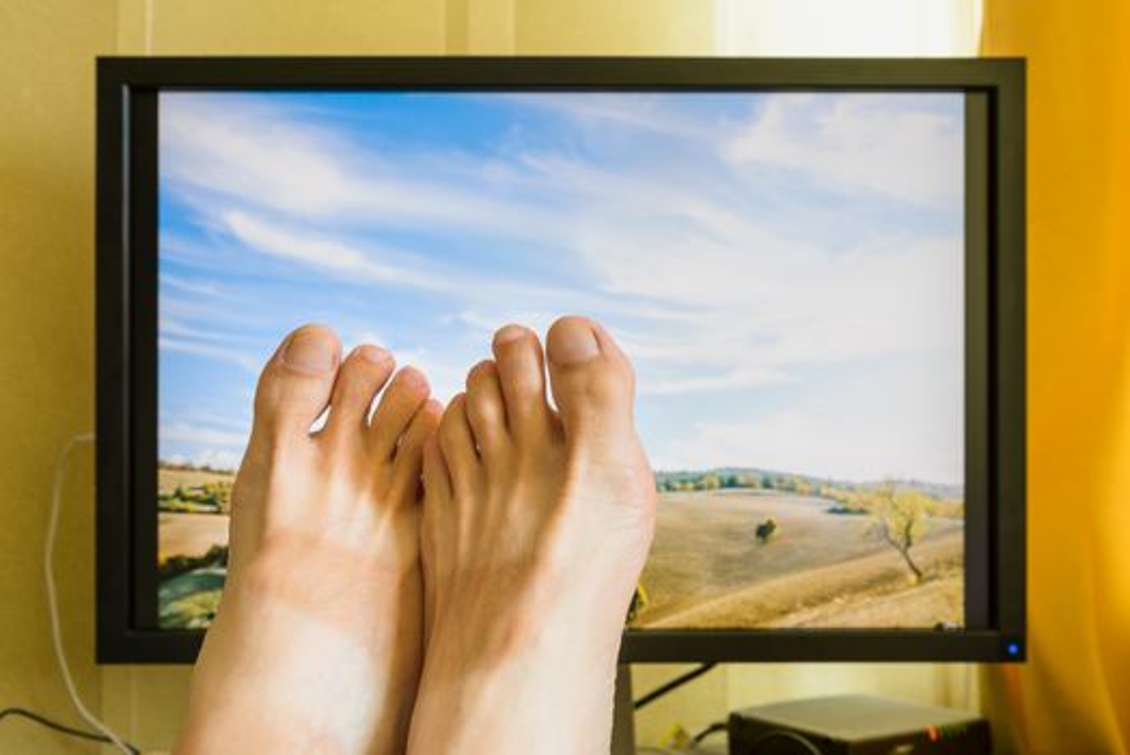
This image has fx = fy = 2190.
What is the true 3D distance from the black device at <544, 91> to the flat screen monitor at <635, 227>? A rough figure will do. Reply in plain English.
I get 0.1 meters.
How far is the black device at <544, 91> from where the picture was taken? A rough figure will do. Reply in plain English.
1.3 meters, roughly.
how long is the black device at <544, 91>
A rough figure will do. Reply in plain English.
That's around 0.6 meters.
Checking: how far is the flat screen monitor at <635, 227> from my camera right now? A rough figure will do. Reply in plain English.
About 1.3 meters.
